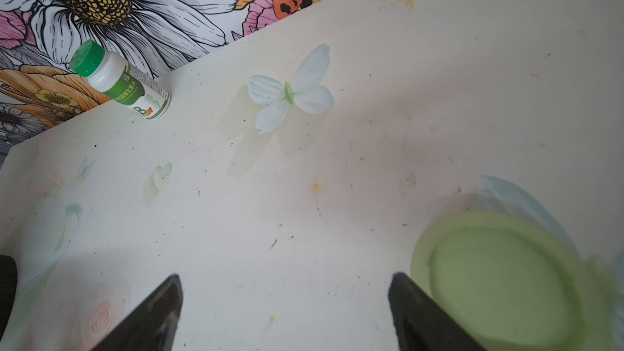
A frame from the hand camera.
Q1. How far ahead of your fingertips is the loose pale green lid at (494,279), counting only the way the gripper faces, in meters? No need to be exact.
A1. 0.03

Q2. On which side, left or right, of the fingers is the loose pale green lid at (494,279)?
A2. right

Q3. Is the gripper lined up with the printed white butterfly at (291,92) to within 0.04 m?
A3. Yes.

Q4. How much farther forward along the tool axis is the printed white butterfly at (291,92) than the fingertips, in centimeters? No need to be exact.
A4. 19

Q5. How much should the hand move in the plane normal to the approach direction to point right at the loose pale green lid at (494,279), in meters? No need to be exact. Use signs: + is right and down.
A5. 0.12, 0.03

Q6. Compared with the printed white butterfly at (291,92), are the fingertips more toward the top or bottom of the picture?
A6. Bottom.

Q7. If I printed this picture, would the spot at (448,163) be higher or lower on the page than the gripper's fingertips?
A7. Higher.

